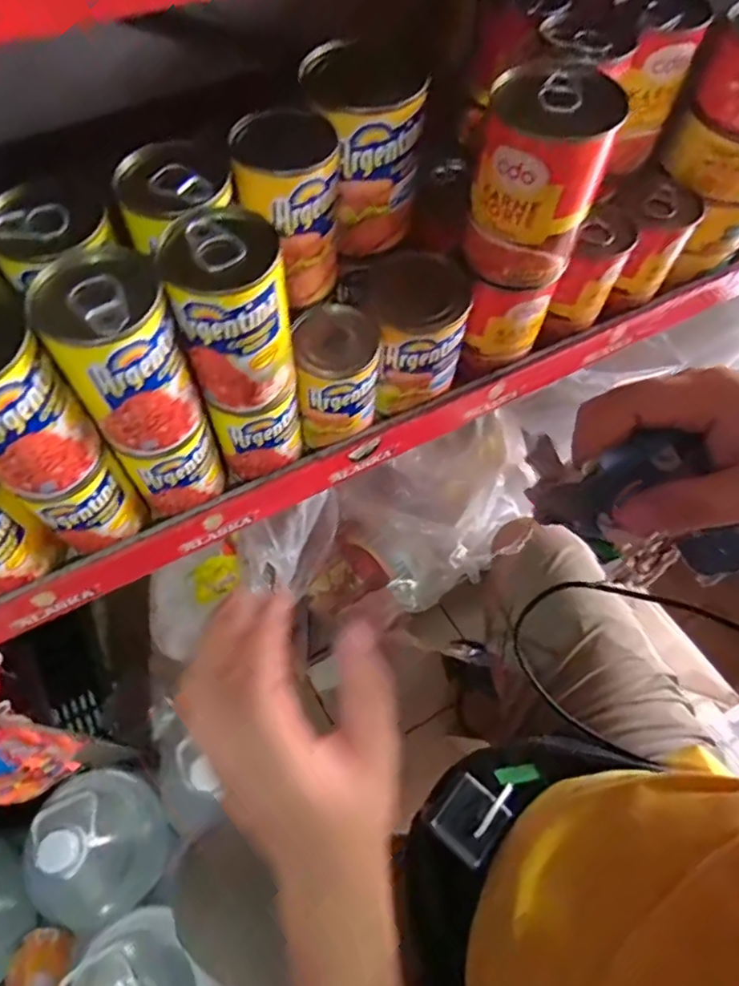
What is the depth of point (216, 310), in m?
0.257
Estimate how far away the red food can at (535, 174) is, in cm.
31.8
